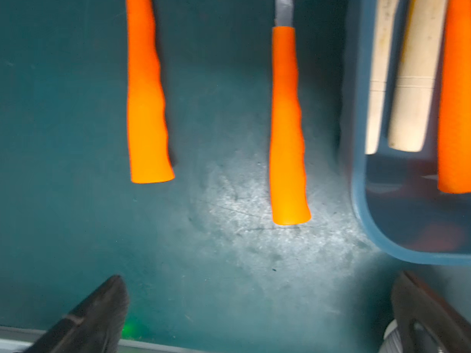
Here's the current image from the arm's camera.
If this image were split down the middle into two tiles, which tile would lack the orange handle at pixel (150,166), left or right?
right
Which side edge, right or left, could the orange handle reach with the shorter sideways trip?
left
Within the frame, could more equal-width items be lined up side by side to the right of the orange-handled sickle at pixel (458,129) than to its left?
no
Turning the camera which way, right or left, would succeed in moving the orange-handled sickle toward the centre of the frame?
right
